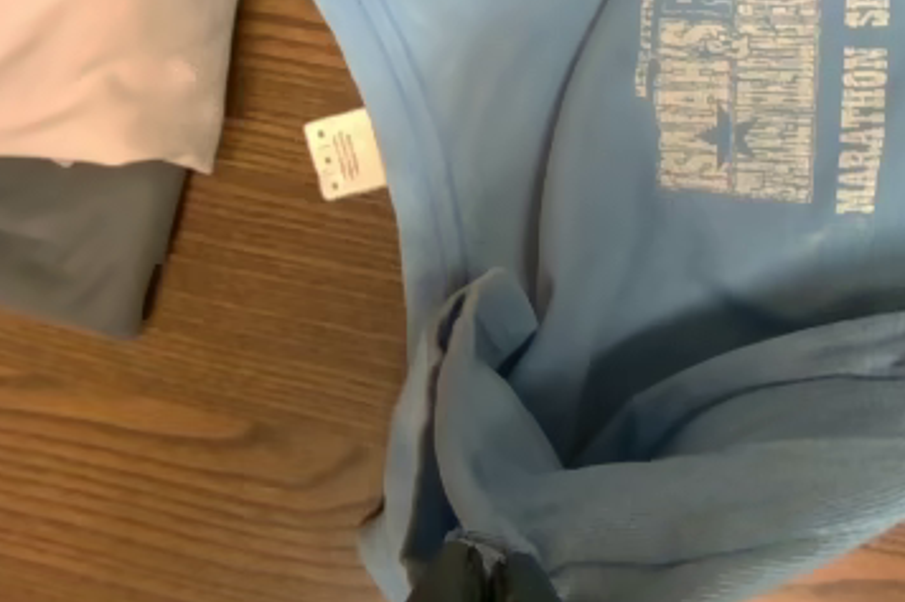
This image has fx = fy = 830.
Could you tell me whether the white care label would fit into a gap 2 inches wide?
yes

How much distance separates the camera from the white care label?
~10.8 inches

